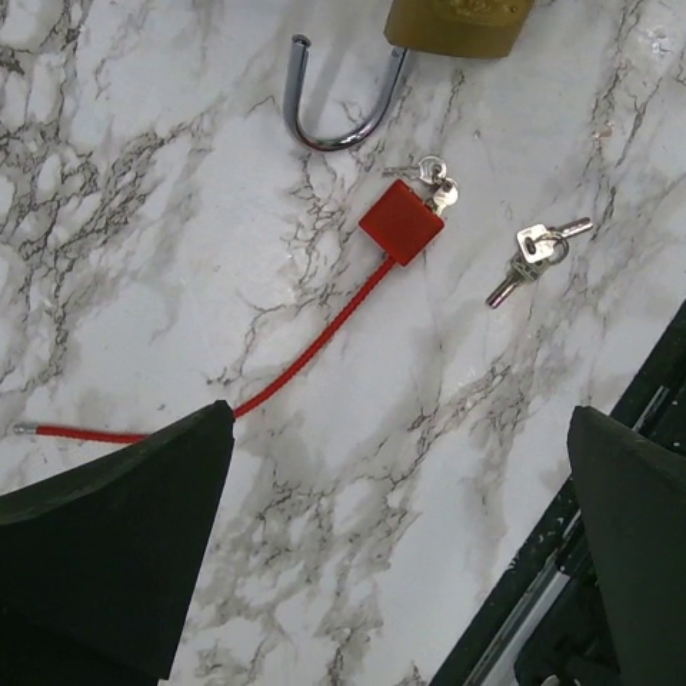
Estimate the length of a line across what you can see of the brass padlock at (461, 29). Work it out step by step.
True size: about 6.4 cm
Opposite edges: (385, 29), (520, 29)
Size in pixels = 520 - 385 = 135 px
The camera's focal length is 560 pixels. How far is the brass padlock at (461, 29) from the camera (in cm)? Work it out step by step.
Depth = focal length * true size / size in pixels = 560 * 6.4 / 135 = 26.5 cm
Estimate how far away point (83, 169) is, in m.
0.286
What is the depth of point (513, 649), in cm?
39.0
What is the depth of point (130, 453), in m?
0.107
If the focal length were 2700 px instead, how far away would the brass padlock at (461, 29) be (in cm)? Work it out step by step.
Depth = focal length * true size / size in pixels = 2700 * 6.4 / 135 = 128.0 cm
